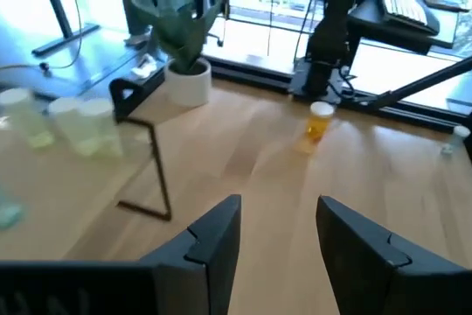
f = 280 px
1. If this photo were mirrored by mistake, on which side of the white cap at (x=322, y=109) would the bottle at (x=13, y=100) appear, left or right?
right
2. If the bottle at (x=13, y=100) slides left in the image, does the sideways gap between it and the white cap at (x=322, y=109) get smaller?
no
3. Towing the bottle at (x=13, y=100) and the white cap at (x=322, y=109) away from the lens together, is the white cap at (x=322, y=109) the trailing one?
no
